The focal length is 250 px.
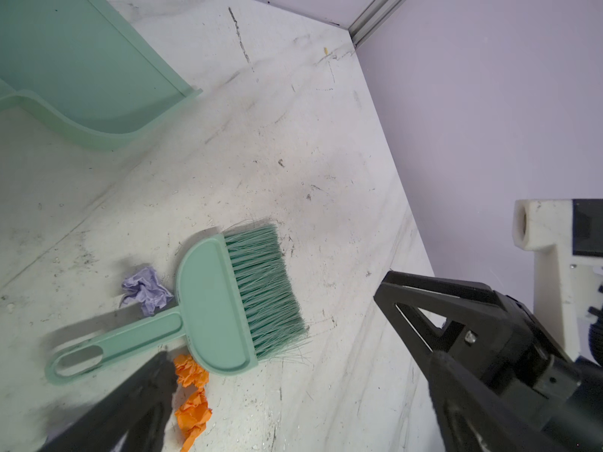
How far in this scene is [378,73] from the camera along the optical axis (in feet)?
1.814

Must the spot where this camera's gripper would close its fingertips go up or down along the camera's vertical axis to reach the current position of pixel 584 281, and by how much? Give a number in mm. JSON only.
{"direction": "up", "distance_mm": 20}

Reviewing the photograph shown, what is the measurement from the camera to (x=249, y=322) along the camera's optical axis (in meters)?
0.256

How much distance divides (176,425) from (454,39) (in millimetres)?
637

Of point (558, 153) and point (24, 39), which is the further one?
point (558, 153)

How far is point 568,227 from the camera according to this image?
14.1cm

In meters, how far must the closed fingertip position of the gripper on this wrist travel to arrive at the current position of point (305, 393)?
0.222

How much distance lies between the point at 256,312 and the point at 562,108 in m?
0.518

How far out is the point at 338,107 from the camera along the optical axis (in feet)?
1.402

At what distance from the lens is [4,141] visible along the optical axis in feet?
0.583

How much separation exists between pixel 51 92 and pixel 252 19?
25.7 centimetres

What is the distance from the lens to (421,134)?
0.526 meters

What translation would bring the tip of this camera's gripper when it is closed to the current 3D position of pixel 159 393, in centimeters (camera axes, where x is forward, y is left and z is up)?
(-1.0, 4.7, -0.2)

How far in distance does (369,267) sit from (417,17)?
1.485ft

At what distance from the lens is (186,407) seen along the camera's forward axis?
0.201 meters

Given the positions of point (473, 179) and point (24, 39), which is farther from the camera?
point (473, 179)

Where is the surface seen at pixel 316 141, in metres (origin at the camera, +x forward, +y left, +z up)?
(0.375, -0.022, 0.117)

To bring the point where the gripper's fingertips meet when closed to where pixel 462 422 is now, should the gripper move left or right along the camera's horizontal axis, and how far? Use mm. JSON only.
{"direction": "right", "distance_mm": 50}

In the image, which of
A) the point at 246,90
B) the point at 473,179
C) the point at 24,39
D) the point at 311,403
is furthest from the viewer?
the point at 473,179

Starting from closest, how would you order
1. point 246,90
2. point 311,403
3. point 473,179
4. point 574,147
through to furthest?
point 311,403
point 246,90
point 574,147
point 473,179

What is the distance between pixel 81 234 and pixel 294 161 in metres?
0.232

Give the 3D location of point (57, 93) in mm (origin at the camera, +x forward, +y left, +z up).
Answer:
(200, 190, 97)

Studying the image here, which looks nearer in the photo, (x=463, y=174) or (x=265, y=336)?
(x=265, y=336)

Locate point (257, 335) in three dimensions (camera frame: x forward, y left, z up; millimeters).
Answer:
(258, 44, -103)

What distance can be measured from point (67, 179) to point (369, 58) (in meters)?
0.584

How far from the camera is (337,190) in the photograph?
15.11 inches

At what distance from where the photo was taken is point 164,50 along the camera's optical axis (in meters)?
0.261
